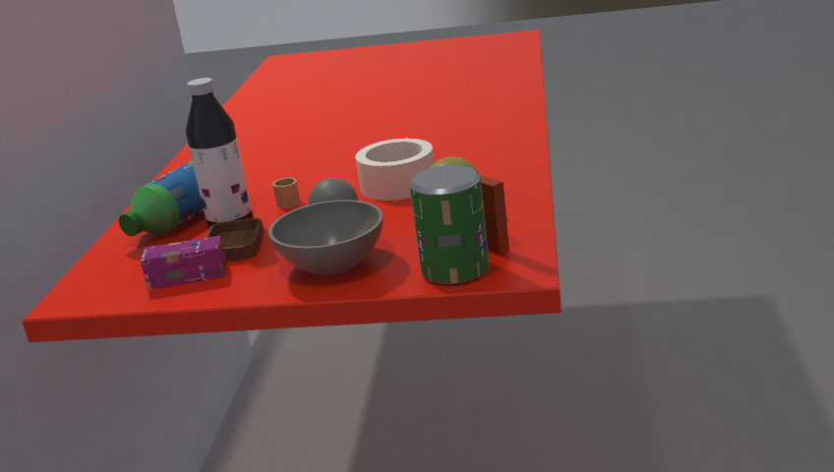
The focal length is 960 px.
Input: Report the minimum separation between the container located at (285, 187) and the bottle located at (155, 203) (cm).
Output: ~6.9 cm
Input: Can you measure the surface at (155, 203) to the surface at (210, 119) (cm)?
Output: ~13.0 cm
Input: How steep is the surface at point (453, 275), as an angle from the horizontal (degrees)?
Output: ~90°
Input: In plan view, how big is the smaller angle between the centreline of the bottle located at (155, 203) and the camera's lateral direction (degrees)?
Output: ~60°
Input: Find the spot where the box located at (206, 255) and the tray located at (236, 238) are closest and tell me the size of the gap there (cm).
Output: ~0.4 cm
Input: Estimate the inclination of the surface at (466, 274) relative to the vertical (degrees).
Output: ~1°
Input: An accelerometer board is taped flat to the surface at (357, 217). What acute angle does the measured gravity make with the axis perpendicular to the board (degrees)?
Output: ~65°
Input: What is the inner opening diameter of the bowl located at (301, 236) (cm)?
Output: ~12.0 cm
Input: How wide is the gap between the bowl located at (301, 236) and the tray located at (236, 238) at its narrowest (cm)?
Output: ~4.8 cm
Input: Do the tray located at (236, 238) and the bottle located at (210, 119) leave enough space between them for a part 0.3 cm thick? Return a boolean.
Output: True
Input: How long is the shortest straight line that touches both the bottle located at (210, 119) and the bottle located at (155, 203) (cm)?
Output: ~0.9 cm
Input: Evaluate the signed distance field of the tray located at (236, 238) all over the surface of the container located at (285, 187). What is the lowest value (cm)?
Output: ~6.8 cm
